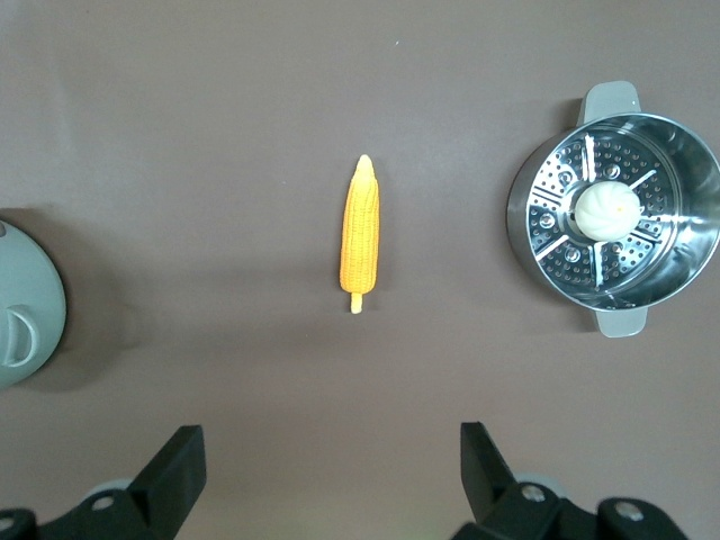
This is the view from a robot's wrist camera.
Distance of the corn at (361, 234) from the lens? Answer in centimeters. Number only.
55.2
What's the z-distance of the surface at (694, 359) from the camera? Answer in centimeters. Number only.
61.3
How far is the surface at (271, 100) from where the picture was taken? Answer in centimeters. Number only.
57.6
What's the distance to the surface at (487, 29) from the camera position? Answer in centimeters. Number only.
55.5
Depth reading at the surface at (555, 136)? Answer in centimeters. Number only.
56.0
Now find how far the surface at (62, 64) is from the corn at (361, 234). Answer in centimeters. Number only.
46.2
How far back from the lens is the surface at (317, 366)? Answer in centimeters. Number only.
63.0
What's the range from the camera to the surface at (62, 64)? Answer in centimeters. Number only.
57.6
